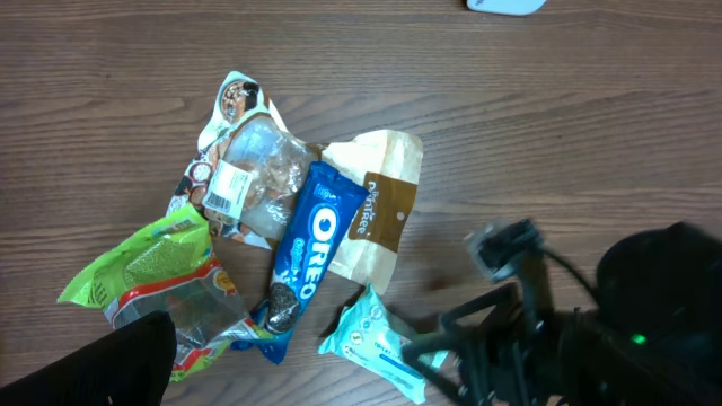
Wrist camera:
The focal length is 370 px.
**how far ahead along the gripper direction is the packet at pixel x=332, y=197
Answer in mm. Leave out the unit.**
216

**Along the approach direction, how far must the gripper still advance to reach the snack bag at pixel x=159, y=274 in mm? Leave out the unit.**
181

**In order to align with the snack bag at pixel x=159, y=274, should the arm translate left or right?**
left

**Tell me the sideways distance I'd have to cover to line up with the packet at pixel x=332, y=197. Answer in mm.**
left by 26

